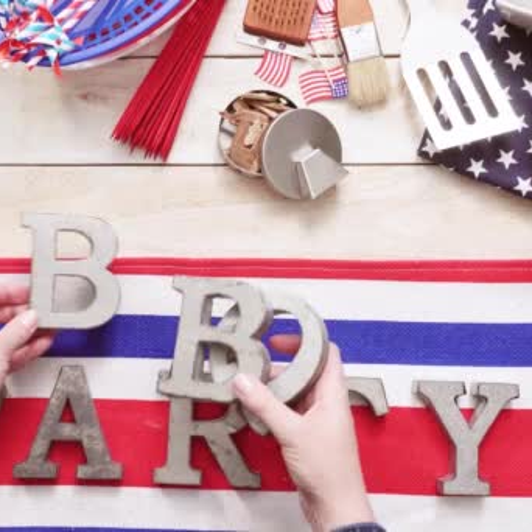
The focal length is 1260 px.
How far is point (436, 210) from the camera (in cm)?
120.1
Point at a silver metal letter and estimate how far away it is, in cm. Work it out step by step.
Location: (299, 363)
Opposite edges: (243, 408), (319, 316)
Size in pixels = √((319 − 243)² + (408 − 316)²) = 119 px
Actual size ≈ 10.2 cm
Distance from the camera = focal length × actual size / size in pixels = 1260 × 10.2 / 119 = 108.0 cm
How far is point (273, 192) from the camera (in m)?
1.204
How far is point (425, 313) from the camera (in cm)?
118.8
